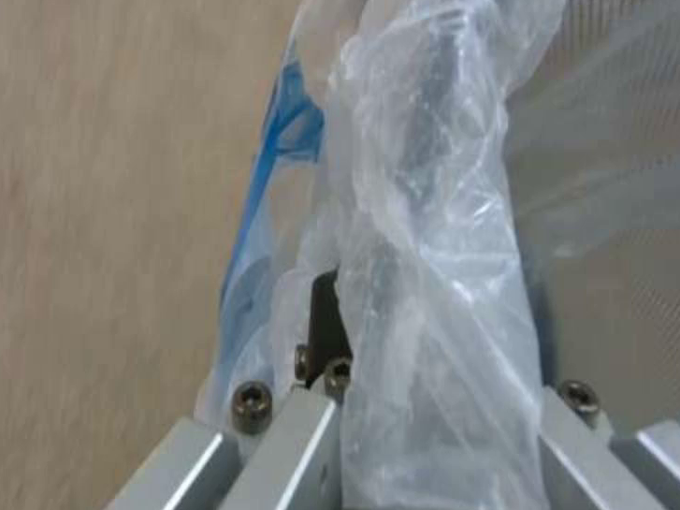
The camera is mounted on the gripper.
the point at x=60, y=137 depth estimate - 45.7 centimeters.
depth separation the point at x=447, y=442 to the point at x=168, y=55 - 41.0 centimeters.
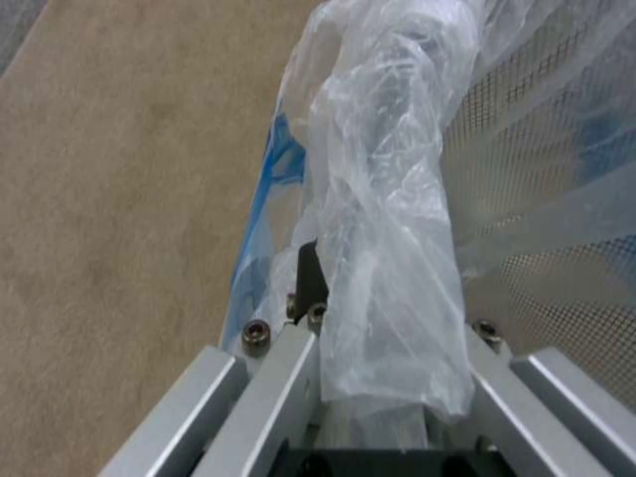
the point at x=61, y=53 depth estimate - 57.7 centimeters.
